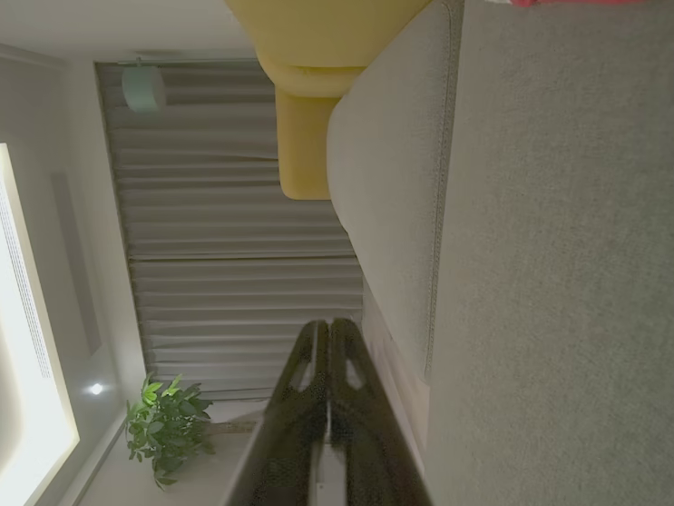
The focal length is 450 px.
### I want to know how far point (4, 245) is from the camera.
2.81 m

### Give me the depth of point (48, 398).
3.06 m

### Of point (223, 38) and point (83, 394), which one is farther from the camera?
Point (83, 394)

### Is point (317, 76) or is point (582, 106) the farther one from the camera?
Point (317, 76)

